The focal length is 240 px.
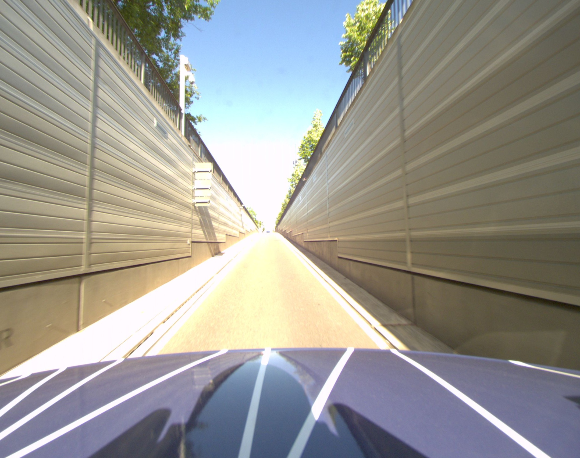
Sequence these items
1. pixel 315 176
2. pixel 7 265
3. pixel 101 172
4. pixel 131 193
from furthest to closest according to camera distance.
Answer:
pixel 315 176 > pixel 131 193 > pixel 101 172 > pixel 7 265

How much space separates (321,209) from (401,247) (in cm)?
597

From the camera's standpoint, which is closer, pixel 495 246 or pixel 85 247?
pixel 495 246

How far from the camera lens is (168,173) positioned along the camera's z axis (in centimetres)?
646

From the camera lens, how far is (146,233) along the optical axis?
5.24 metres

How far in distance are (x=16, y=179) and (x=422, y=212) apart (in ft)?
16.0

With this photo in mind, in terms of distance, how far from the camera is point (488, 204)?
2464 mm

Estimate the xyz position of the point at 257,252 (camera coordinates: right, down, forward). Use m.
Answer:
(-2.06, 1.41, 14.79)

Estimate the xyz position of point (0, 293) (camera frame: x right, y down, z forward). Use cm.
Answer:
(-301, 67, 227)

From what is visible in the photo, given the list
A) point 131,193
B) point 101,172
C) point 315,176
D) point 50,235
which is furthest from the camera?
point 315,176

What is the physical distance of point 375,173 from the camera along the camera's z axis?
4867 mm

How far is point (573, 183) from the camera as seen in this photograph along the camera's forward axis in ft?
6.04

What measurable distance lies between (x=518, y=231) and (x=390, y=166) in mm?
2281

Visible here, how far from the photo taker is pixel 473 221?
104 inches

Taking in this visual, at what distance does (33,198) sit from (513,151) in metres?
4.92

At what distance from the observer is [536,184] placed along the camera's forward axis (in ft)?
6.79

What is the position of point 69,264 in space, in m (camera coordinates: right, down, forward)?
(-3.09, 0.50, 3.15)

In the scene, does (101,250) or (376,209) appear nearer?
(101,250)

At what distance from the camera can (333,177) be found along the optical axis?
7.99m

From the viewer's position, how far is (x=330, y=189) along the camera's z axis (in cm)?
828

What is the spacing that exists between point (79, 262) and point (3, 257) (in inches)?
40.7

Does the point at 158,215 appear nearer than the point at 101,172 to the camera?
No

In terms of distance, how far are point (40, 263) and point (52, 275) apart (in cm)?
24
